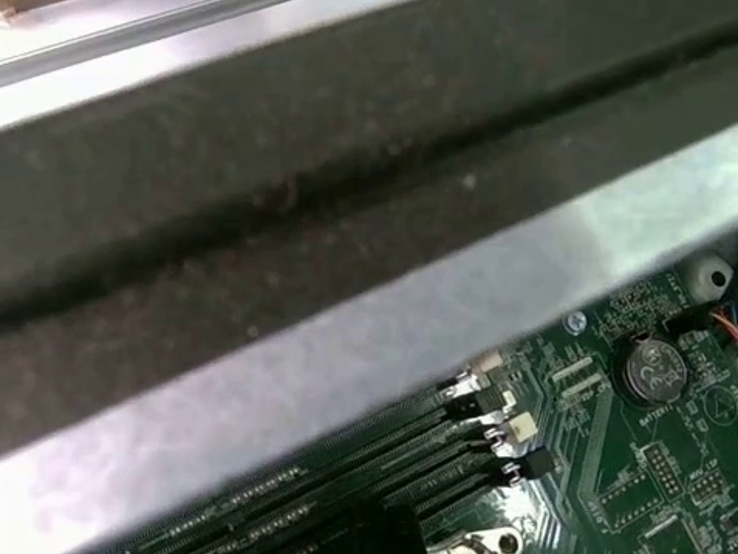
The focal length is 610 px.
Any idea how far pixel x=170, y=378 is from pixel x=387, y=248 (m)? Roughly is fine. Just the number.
0.01
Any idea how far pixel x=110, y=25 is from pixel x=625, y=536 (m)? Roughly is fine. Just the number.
0.24
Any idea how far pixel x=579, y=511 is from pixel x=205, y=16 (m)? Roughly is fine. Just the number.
0.21
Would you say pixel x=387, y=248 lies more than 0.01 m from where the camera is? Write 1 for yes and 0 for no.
1
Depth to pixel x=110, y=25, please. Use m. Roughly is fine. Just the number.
0.22
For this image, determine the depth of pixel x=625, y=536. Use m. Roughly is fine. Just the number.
0.18
